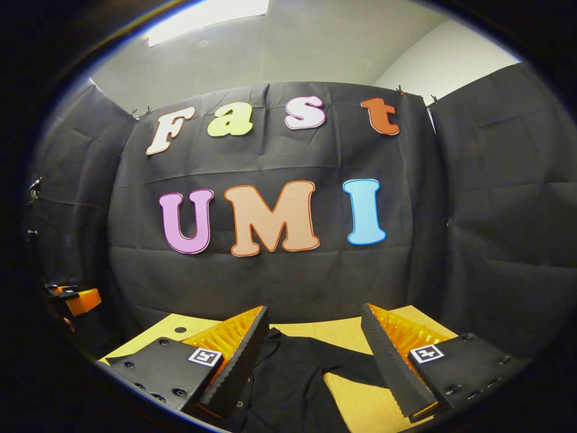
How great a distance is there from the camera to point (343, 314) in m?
0.733

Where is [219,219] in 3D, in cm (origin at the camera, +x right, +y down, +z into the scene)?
(-28.4, 0.7, 78.4)

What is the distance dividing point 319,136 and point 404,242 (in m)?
0.655

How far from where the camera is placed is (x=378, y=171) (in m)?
0.814

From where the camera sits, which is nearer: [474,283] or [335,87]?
[474,283]

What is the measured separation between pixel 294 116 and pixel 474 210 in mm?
1015

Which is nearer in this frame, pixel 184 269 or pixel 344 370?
pixel 344 370

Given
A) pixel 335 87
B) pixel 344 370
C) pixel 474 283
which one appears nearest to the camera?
pixel 344 370

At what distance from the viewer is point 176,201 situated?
79.2 cm

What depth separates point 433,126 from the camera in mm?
858

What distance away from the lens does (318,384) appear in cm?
30.6

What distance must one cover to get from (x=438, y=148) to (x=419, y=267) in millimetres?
784

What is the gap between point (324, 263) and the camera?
30.08 inches

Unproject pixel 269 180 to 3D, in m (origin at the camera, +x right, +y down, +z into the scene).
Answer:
(-0.078, -0.167, 0.796)

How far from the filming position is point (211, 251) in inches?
30.38

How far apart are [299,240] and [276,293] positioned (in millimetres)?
264

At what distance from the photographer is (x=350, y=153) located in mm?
815

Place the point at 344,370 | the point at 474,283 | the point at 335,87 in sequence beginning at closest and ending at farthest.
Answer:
the point at 344,370 → the point at 474,283 → the point at 335,87

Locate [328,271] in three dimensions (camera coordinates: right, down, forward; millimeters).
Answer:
(160, 250, 760)

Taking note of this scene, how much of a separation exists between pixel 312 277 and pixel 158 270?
27.99 inches

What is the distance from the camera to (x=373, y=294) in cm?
73.8

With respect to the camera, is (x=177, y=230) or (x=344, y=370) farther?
(x=177, y=230)

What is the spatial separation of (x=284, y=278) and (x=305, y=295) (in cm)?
12.0
